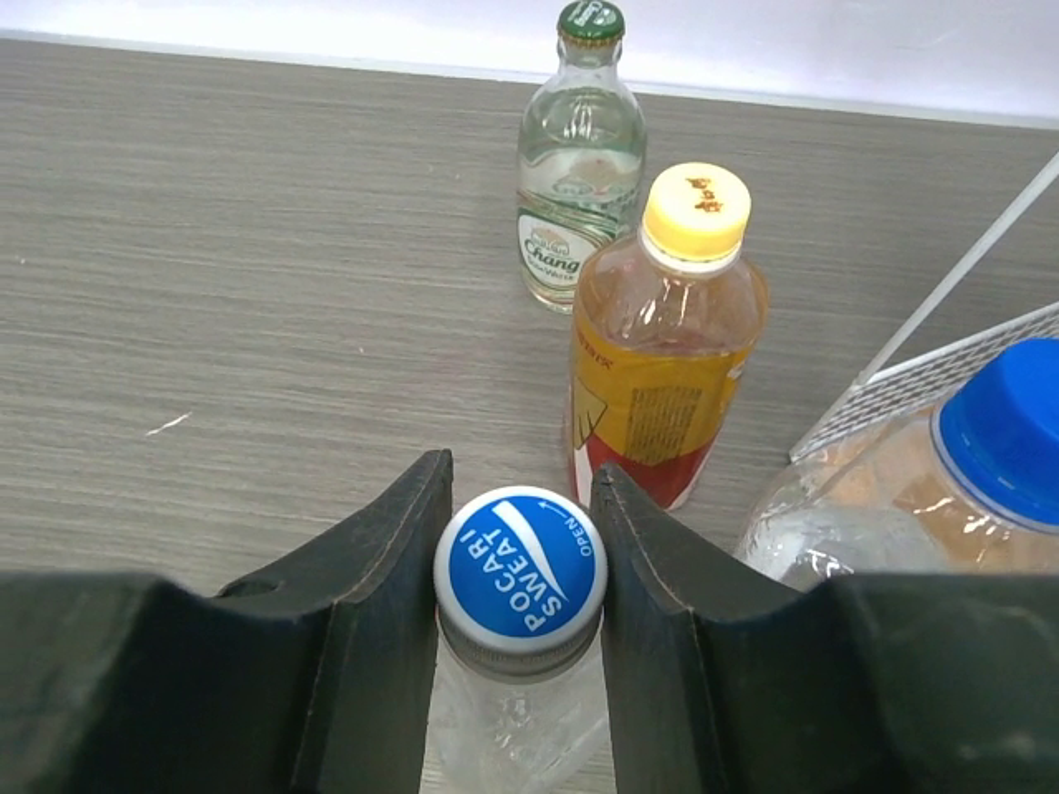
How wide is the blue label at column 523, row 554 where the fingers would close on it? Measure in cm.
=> 2.4
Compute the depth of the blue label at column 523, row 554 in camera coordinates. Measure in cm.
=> 10.8
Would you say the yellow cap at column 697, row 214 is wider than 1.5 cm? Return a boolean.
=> true
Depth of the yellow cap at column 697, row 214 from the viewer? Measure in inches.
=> 7.3
